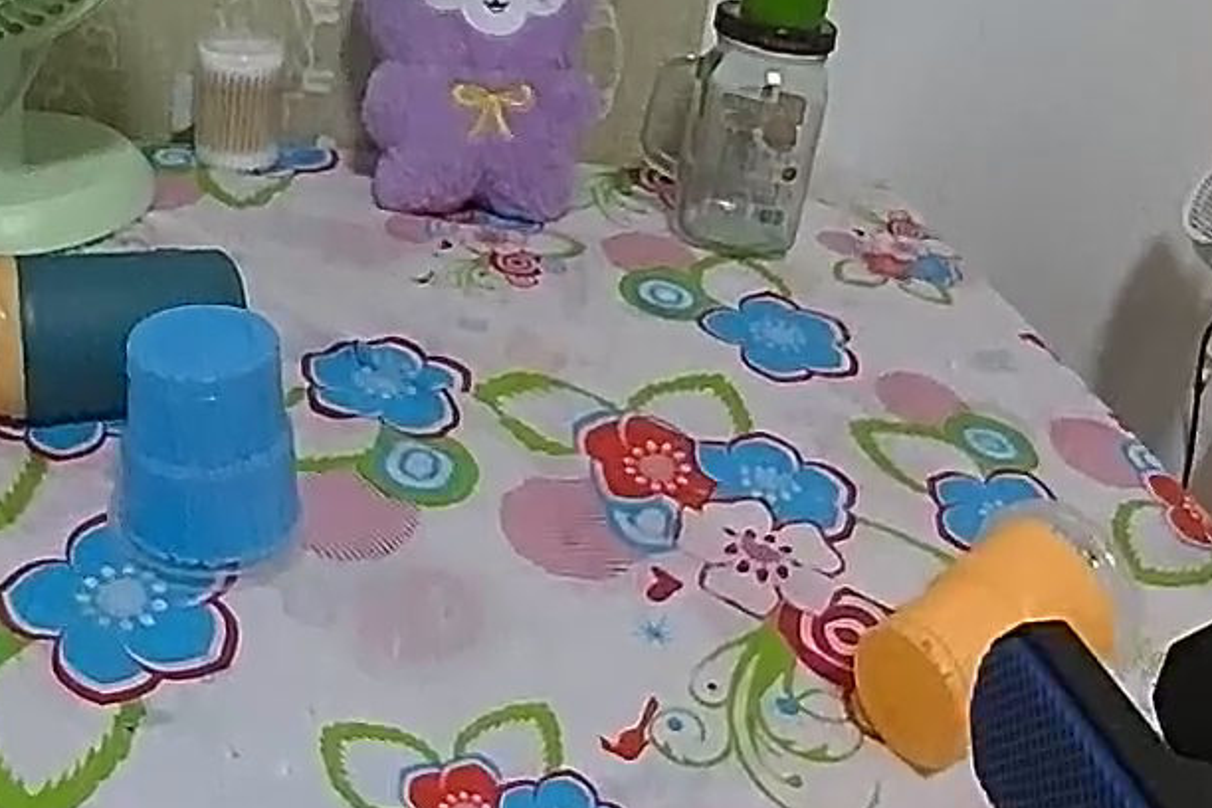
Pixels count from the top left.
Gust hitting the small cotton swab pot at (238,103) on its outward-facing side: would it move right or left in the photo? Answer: Right.
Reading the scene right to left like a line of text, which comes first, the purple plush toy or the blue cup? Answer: The purple plush toy.
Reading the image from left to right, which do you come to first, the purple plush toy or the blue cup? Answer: The blue cup.
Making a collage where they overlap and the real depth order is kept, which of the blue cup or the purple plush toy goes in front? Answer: The blue cup.
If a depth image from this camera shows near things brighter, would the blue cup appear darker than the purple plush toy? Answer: No.
